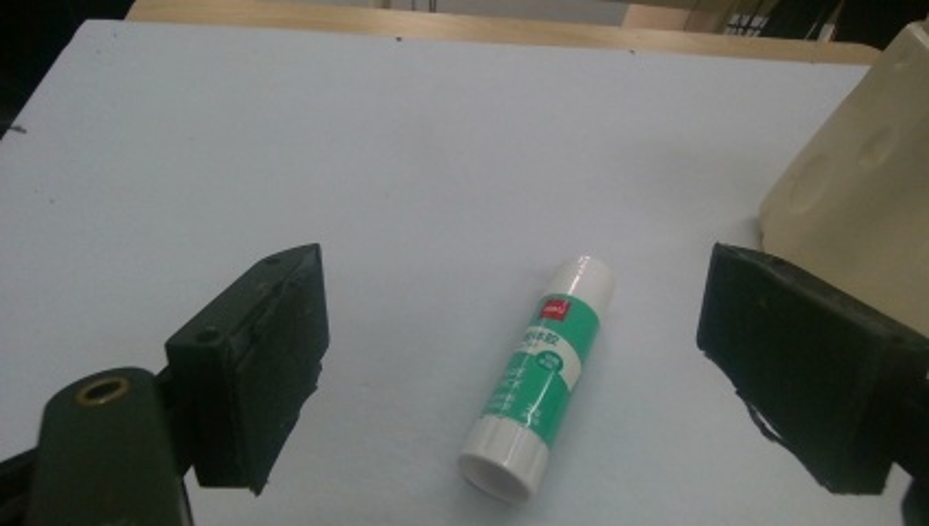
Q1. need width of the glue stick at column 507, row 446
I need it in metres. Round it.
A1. 0.02 m

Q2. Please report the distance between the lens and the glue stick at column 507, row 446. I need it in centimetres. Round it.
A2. 14 cm

